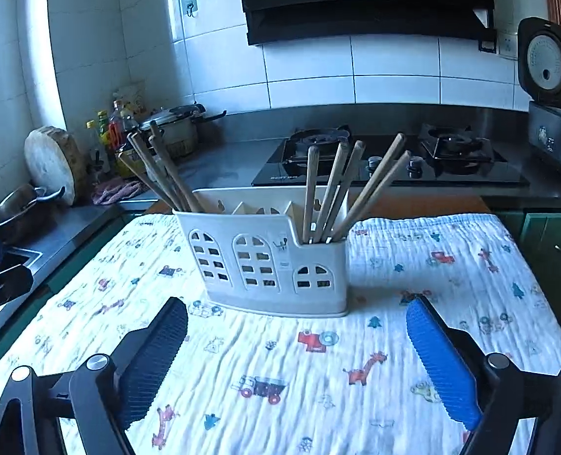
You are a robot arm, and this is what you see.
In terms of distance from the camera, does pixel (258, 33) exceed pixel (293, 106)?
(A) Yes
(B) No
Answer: (B) No
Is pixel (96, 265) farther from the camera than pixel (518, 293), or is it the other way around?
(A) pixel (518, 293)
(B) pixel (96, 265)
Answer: (B) pixel (96, 265)
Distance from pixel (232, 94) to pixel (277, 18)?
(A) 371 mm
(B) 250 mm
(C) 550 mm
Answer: (A) 371 mm
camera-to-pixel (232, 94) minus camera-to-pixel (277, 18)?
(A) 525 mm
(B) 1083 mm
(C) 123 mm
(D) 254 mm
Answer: (D) 254 mm
